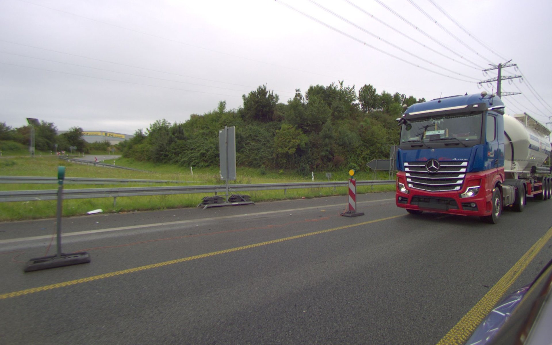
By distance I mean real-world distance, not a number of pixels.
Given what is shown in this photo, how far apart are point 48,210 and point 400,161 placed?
11172mm

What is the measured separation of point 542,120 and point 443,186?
9.40 meters

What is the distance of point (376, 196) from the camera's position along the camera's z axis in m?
15.4

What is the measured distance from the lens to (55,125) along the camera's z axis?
79.0m

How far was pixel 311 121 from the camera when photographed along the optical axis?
44.1 metres

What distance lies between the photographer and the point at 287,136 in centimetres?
3986

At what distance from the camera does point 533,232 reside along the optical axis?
685 cm

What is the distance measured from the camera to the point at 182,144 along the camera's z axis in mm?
47740

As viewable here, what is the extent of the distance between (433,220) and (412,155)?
77.5 inches

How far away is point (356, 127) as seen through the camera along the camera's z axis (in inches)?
1745

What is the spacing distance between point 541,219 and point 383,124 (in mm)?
42506

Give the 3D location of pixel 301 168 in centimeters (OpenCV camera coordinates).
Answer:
(403, -12, 3987)

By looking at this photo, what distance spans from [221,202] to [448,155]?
305 inches

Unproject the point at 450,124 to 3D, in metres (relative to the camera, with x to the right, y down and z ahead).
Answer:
(6.18, -1.48, 9.94)

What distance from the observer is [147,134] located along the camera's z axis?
5714 centimetres

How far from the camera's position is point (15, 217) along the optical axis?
323 inches

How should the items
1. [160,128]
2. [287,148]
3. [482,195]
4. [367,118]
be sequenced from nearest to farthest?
[482,195] < [287,148] < [367,118] < [160,128]

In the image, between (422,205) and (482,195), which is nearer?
(482,195)

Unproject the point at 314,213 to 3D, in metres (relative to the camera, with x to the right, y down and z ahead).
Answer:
(1.40, 1.40, 9.37)

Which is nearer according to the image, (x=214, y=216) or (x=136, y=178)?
(x=214, y=216)

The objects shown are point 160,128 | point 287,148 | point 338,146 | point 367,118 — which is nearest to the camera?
point 287,148

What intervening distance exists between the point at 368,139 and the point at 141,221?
1561 inches

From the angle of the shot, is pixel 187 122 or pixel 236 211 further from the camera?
pixel 187 122
